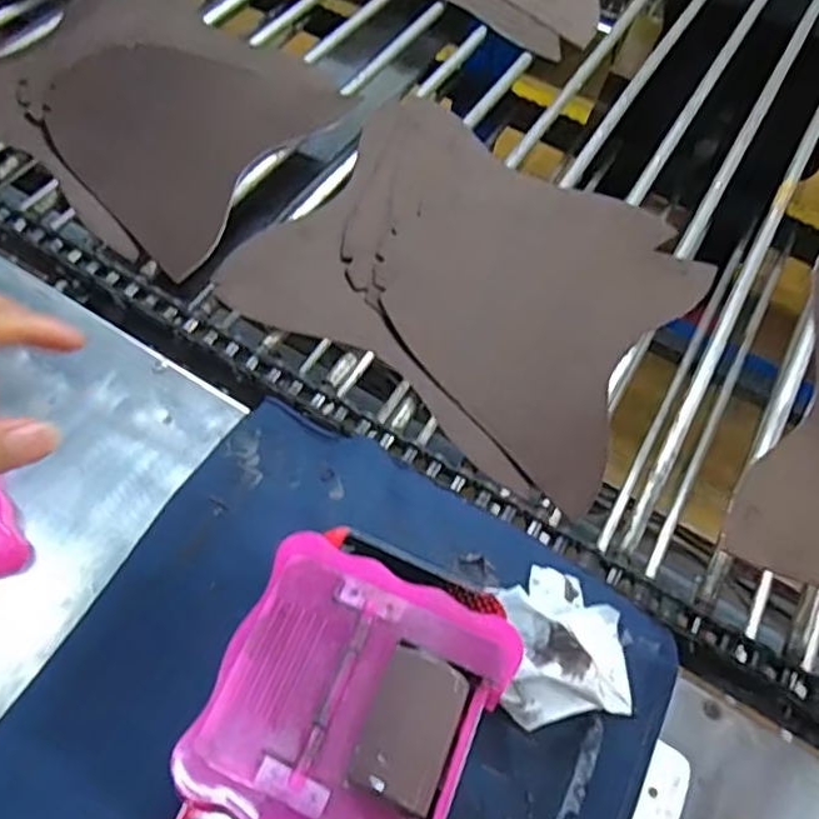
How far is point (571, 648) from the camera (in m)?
0.37
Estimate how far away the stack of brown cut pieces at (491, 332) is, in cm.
58.5
